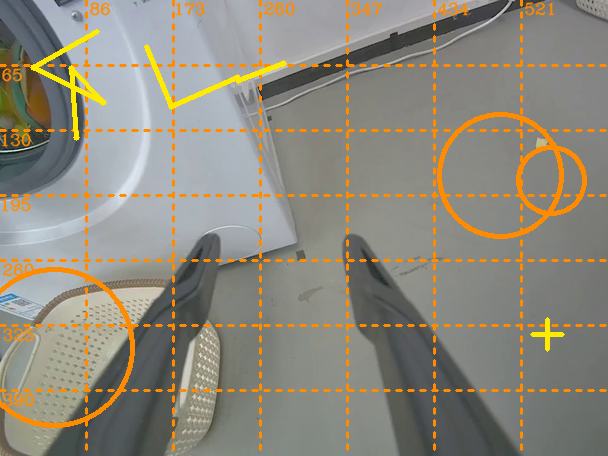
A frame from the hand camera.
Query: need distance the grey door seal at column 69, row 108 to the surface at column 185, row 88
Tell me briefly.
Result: Roughly 13.2 cm in a straight line.
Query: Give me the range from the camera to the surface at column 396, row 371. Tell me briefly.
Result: Its depth is about 7.1 cm.
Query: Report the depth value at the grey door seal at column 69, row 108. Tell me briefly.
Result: Around 30.1 cm.
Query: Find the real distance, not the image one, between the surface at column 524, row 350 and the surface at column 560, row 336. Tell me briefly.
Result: About 5.3 cm.
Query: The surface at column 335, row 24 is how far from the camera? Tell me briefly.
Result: It's 78.5 cm away.
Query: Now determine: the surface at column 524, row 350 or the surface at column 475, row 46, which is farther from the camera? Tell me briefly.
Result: The surface at column 475, row 46, I'd say.
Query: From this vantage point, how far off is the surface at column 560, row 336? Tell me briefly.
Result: The surface at column 560, row 336 sits about 44.8 cm away.
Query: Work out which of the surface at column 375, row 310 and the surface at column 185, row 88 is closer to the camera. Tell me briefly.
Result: That's the surface at column 375, row 310.
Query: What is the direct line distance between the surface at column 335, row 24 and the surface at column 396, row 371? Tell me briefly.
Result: I'd say 90.3 cm.
